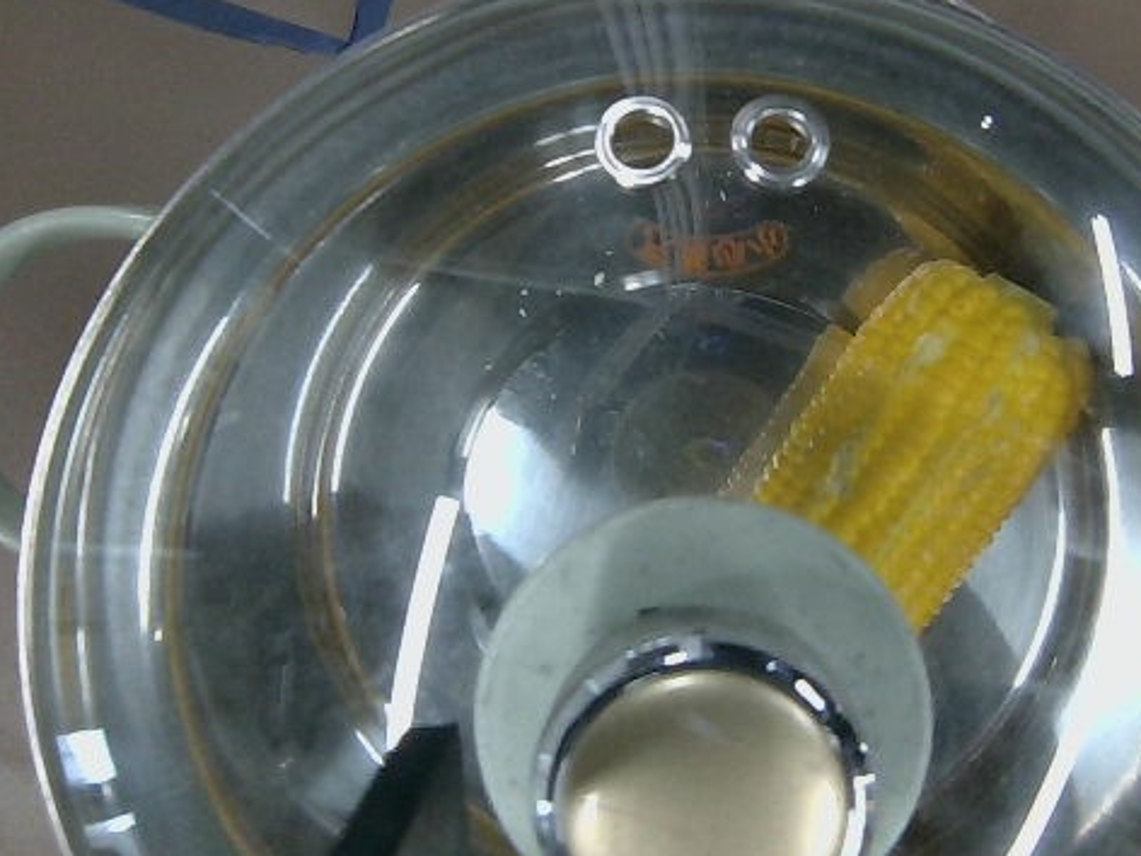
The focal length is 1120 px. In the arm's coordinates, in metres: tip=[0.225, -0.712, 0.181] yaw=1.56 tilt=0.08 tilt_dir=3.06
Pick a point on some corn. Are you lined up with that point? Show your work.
Corn: at (943, 407)
Spot straight below the gripper: (801, 748)
Offset right in the picture: about 0.039 m
Offset up in the picture: about 0.042 m
Picture right, in the arm's axes = (cos(yaw), sin(yaw)) = (cos(1.56), sin(1.56)) = (0.011, 1.000)
Picture up, in the arm's axes = (-sin(yaw), cos(yaw)) = (-1.000, 0.011)
Move = offset right * picture right + offset up * picture up = 0.039 * (0.011, 1.000) + 0.042 * (-1.000, 0.011) = (-0.042, 0.039) m
Target = tip + move = (0.225, -0.712) + (-0.042, 0.039) = (0.183, -0.673) m
Length of the move = sqrt((-0.042)^2 + 0.039^2) = 0.057 m
Lined up (within 0.02 m)? 0.057 >= 0.02, so no
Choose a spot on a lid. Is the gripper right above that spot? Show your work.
Lid: at (412, 342)
Spot straight below the gripper: (801, 748)
Offset right in the picture: about -0.082 m
Offset up in the picture: about 0.058 m
Picture right, in the arm's axes = (cos(yaw), sin(yaw)) = (cos(1.56), sin(1.56)) = (0.011, 1.000)
Picture up, in the arm's axes = (-sin(yaw), cos(yaw)) = (-1.000, 0.011)
Move = offset right * picture right + offset up * picture up = -0.082 * (0.011, 1.000) + 0.058 * (-1.000, 0.011) = (-0.059, -0.081) m
Target = tip + move = (0.225, -0.712) + (-0.059, -0.081) = (0.166, -0.793) m
Length of the move = sqrt((-0.059)^2 + (-0.081)^2) = 0.100 m
Lined up (within 0.02 m)? 0.100 >= 0.02, so no
